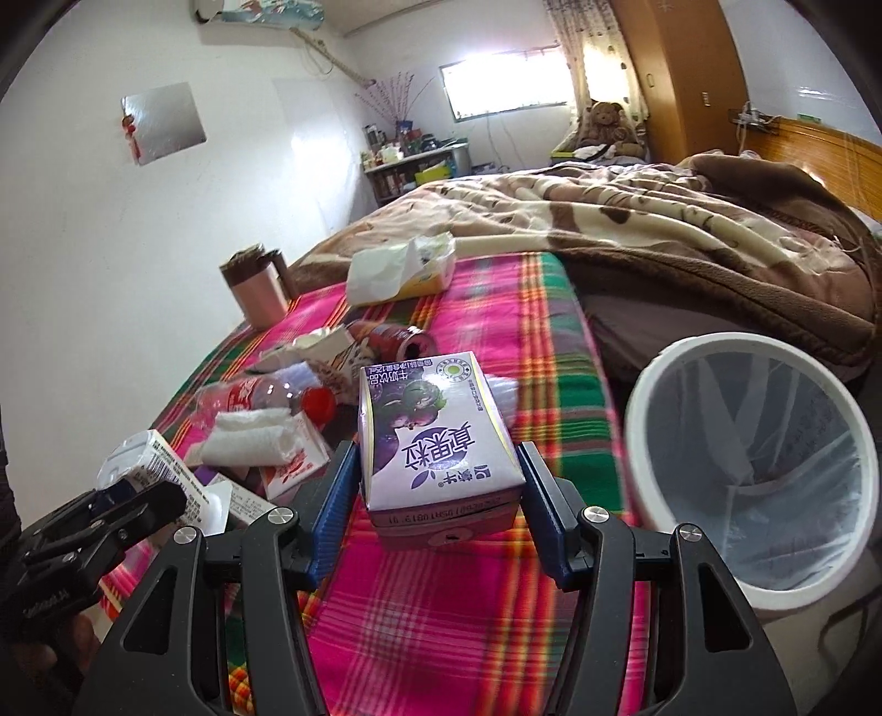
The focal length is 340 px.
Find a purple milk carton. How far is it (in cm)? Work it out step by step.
Position in the image: (436, 441)
Endpoints: (360, 461), (510, 438)
Span in the image = √((510 - 360)² + (461 - 438)²) = 152 px
Real span ≈ 5.0 cm
Depth = focal length × real span / span in the image = 340 × 5.0 / 152 = 11.2 cm
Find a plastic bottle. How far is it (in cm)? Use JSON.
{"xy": [248, 394], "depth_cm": 25.7}
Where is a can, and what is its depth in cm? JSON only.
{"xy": [397, 342], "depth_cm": 26.6}
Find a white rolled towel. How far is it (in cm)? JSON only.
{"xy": [248, 444], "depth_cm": 20.9}
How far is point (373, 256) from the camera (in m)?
0.441
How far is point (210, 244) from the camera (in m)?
1.189
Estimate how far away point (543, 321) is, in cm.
31.4
